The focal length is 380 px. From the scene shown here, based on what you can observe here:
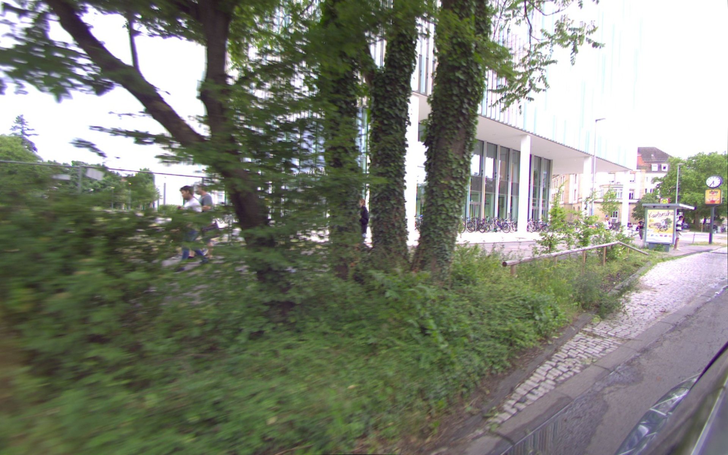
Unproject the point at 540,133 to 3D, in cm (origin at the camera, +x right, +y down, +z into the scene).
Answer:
(1518, -726, 3161)

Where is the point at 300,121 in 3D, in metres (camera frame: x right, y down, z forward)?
(-0.52, -0.87, 3.33)

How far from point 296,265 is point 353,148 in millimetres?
1885

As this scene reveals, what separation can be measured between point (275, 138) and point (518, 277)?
4.24 meters

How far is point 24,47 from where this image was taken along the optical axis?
1.99m

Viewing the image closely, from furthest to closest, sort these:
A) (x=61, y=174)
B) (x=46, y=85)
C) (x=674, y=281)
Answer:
(x=674, y=281) > (x=61, y=174) > (x=46, y=85)

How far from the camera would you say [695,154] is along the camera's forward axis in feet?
247

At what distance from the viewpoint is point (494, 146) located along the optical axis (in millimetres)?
36579

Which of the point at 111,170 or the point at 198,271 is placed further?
the point at 198,271

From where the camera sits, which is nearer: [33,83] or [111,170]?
[33,83]

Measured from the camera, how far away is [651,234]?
809 inches

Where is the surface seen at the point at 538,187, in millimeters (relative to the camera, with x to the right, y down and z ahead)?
(20475, -3901, 42863)

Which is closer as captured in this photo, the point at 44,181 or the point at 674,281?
the point at 44,181

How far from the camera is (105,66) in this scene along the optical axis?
2070 mm

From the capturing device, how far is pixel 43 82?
198 centimetres

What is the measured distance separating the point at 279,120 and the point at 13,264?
2043mm

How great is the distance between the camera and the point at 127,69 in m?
1.99

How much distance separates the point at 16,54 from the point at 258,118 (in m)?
1.39

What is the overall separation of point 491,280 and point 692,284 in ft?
23.2

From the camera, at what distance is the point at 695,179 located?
245 ft

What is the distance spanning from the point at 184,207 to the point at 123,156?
3.97 ft

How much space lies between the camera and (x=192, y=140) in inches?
99.9

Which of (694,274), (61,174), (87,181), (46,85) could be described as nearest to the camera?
(46,85)
